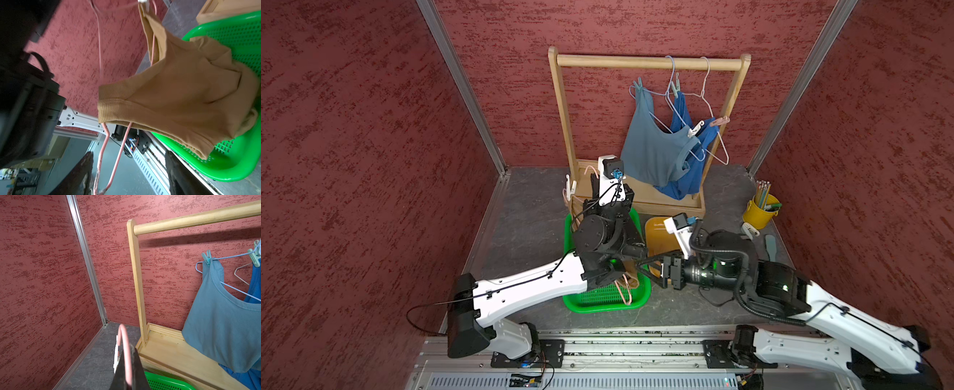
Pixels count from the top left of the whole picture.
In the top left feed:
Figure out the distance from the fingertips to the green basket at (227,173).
0.239 meters
